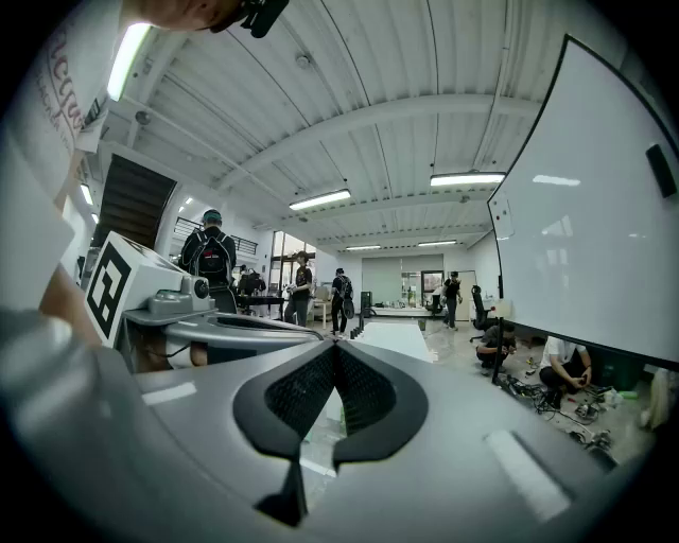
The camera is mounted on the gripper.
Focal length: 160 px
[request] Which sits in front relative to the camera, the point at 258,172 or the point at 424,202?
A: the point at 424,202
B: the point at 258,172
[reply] B: the point at 258,172
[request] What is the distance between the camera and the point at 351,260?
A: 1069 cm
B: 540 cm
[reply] B: 540 cm
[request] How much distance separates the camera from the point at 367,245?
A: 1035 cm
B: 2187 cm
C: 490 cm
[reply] C: 490 cm
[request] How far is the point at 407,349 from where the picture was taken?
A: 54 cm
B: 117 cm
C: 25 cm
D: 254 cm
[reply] B: 117 cm
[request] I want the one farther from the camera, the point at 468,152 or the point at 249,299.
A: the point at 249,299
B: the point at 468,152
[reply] A: the point at 249,299
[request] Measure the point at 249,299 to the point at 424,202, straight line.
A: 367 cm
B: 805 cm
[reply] A: 367 cm
